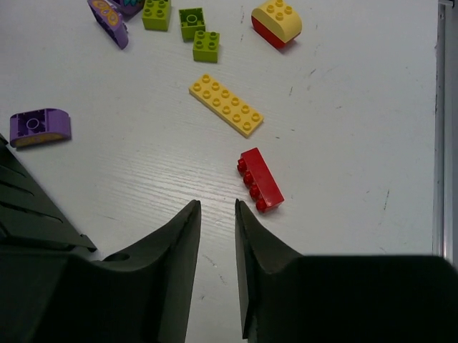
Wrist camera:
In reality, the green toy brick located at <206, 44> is 3.0 cm wide.
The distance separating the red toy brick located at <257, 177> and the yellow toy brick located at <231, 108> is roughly 10.0 cm.
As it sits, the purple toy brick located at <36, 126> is 2.4 cm tall.
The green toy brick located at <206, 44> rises 2.3 cm from the table.
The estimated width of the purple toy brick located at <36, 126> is 3.7 cm.
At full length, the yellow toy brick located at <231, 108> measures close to 9.4 cm.
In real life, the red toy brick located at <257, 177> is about 6.6 cm long.
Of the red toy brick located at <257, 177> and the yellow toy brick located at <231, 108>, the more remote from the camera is the yellow toy brick.
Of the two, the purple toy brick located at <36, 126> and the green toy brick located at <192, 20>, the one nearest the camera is the purple toy brick.
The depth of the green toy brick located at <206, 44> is 35.5 cm.
